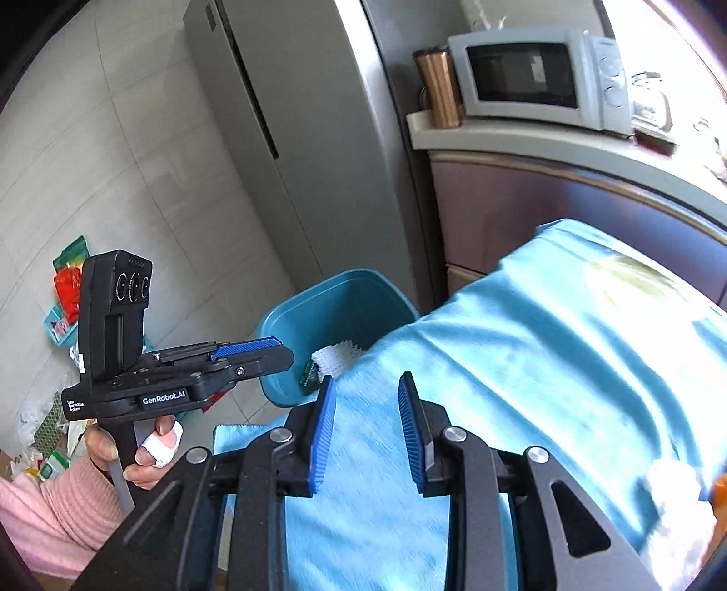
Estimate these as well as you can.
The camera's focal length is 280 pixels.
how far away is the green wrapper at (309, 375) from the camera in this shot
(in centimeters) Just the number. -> 43.7
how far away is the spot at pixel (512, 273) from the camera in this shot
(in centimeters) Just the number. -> 23.7
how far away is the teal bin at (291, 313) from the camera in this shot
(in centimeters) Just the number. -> 42.2
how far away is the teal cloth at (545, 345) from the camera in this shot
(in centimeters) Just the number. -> 18.4
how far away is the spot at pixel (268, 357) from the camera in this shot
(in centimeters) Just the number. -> 17.8
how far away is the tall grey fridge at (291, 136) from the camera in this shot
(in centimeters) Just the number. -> 69.0
